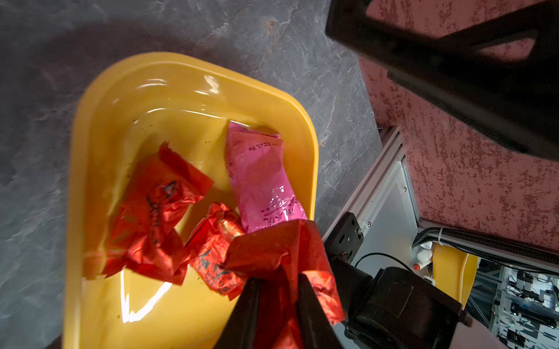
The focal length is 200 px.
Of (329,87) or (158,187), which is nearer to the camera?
(158,187)

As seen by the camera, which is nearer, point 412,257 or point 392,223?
point 392,223

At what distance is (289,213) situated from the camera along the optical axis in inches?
6.69

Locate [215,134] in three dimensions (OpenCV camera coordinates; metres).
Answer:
(-0.059, -0.034, 0.187)

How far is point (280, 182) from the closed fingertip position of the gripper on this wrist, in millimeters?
88

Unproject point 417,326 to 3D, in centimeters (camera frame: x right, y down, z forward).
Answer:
(13.1, 13.4, 18.2)

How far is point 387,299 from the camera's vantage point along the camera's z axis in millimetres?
200

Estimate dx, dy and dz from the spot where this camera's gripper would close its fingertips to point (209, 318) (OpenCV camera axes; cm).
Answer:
(-6.9, 8.8, 10.3)

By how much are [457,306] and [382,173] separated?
23.7cm

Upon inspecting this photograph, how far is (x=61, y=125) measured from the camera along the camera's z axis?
131 mm

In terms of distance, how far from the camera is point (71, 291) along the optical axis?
9.3 centimetres

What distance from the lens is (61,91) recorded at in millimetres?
130

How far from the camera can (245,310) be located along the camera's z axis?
0.230ft

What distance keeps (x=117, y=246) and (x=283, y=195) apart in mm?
123

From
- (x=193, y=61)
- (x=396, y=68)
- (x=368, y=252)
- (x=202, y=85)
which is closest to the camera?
(x=396, y=68)

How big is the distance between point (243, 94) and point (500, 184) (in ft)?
1.579

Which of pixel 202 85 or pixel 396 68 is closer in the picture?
pixel 396 68

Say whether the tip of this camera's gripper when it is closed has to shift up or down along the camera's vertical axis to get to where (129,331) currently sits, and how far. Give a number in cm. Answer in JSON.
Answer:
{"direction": "down", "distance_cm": 7.1}

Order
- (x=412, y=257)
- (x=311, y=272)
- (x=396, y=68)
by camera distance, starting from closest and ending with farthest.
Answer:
1. (x=396, y=68)
2. (x=311, y=272)
3. (x=412, y=257)

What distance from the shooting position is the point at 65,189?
0.134m

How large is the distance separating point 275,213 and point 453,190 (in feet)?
1.505

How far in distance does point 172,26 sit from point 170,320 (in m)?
0.241

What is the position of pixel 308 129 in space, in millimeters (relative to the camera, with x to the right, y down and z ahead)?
(28, -36, 175)

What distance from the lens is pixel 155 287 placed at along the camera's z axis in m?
0.168

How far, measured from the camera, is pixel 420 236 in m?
0.514

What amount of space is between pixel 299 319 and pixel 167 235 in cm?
10.4

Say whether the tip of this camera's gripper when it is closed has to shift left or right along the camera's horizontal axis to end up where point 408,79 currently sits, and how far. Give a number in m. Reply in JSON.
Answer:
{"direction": "right", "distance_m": 0.037}
